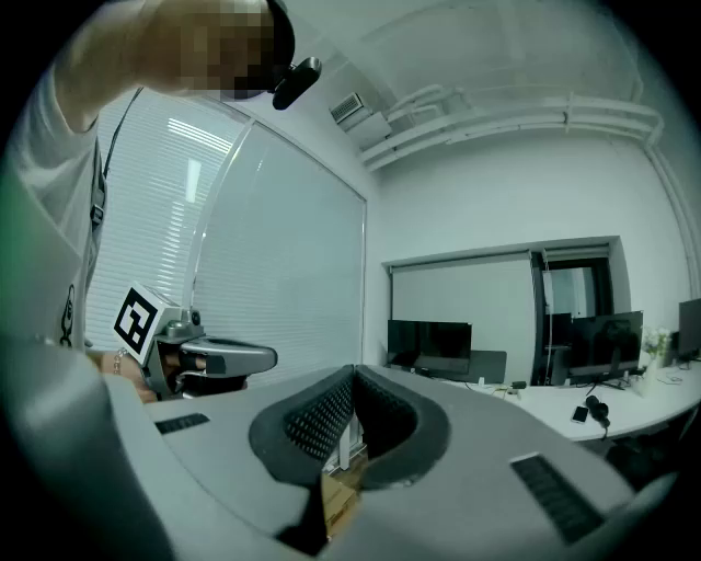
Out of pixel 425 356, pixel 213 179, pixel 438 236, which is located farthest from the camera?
pixel 438 236

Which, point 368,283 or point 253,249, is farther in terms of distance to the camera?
point 368,283

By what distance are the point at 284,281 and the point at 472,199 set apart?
67.48 inches

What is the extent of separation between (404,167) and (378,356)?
2229 millimetres

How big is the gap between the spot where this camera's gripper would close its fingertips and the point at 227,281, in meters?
0.871

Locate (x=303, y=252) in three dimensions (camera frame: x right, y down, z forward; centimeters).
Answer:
(-32.8, -19.8, 107.3)

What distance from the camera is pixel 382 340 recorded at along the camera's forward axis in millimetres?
1701

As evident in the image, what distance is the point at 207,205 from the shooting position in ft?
2.072

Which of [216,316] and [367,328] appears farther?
[367,328]

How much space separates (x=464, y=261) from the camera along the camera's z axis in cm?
136.5

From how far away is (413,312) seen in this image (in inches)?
63.77

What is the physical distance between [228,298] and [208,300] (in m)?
0.097

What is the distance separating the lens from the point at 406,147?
140.3 centimetres

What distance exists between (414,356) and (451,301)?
614 mm

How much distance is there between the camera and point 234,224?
2.447ft

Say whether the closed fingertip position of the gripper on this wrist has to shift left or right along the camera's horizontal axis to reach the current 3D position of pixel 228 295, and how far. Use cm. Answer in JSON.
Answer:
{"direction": "left", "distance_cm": 61.4}

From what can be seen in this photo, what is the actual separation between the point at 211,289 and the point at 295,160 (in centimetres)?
102.6

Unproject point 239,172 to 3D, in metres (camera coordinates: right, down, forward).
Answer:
(-0.656, -0.633, 0.744)

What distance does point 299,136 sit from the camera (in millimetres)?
1032

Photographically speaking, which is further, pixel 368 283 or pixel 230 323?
pixel 368 283

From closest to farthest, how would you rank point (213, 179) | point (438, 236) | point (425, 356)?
point (213, 179) < point (425, 356) < point (438, 236)

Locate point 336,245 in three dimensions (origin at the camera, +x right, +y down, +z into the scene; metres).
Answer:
(-0.130, -0.291, 1.307)

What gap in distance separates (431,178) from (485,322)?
1545mm

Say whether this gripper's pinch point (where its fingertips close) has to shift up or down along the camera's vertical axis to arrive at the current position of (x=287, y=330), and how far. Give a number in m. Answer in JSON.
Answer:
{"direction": "down", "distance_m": 0.238}

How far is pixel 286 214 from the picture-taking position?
3.209 ft

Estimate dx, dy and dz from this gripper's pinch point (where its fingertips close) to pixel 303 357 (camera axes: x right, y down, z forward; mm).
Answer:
(-314, 441, 902)

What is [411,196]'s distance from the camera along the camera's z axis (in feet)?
5.438
